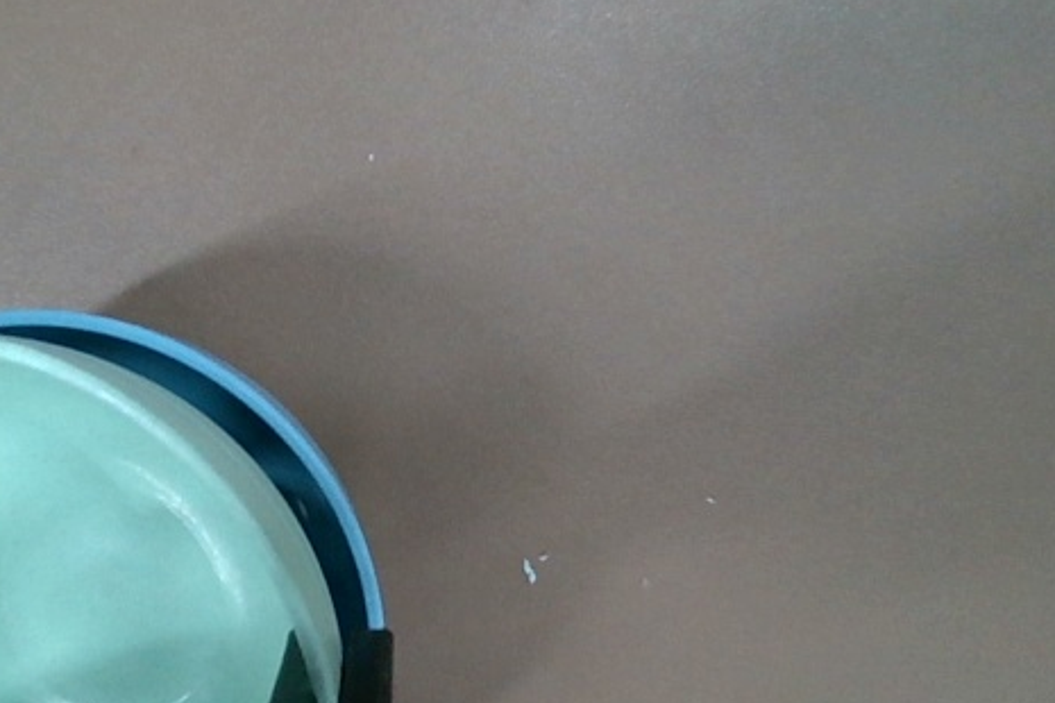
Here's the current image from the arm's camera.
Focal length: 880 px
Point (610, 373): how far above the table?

0.0 centimetres

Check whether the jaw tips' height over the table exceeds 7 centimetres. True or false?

False

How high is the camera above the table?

21.0 centimetres

